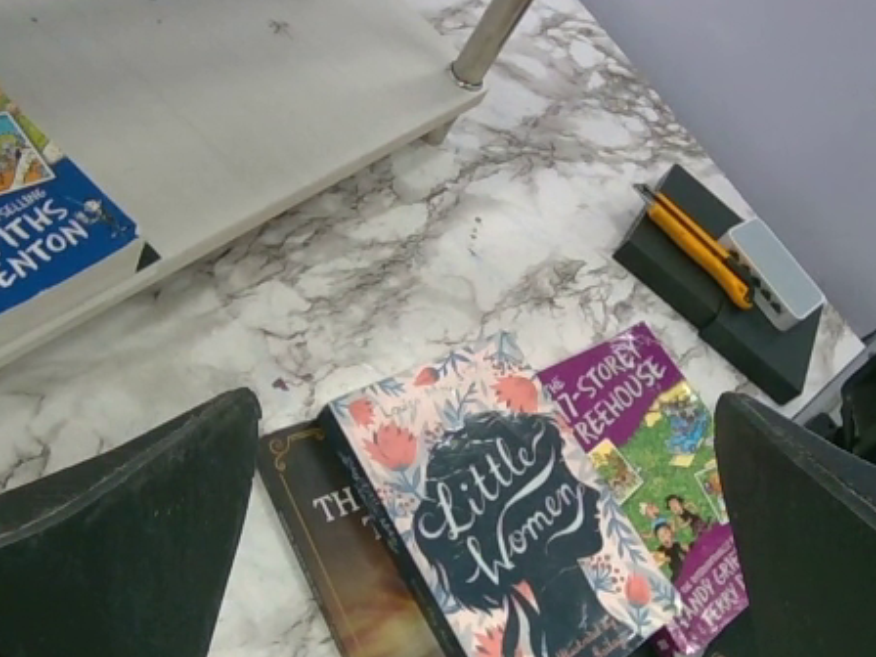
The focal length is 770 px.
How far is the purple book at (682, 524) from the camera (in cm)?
50.6
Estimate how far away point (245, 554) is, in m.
0.38
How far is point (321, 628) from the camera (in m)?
0.38
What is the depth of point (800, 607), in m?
0.10
